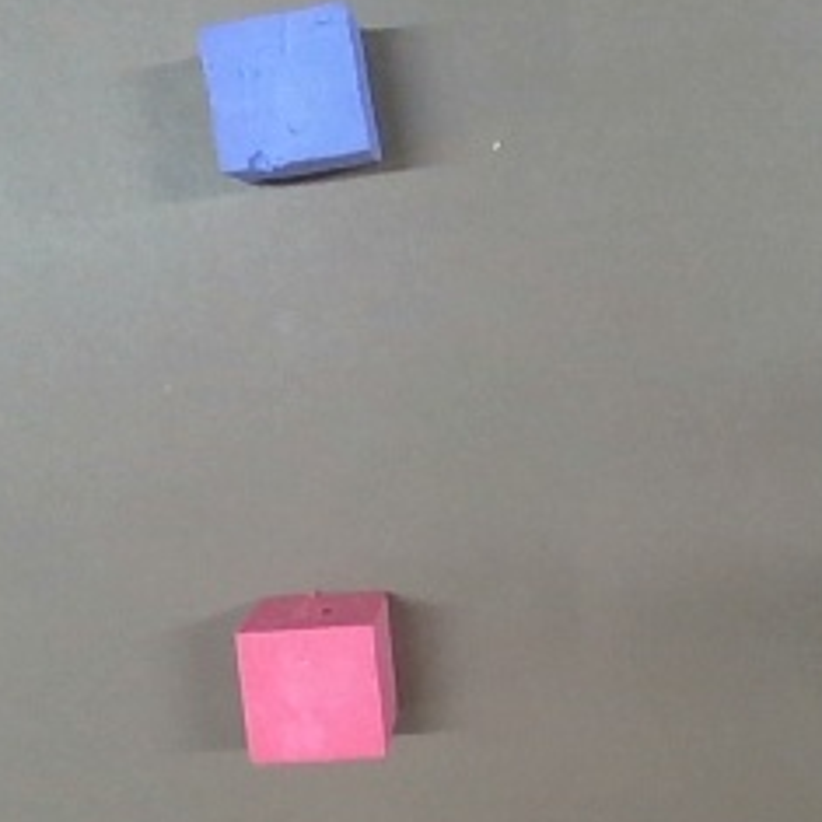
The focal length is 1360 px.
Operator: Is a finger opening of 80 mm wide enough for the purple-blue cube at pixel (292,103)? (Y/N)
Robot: Y
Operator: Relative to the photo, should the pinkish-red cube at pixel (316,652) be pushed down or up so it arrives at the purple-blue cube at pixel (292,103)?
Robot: up
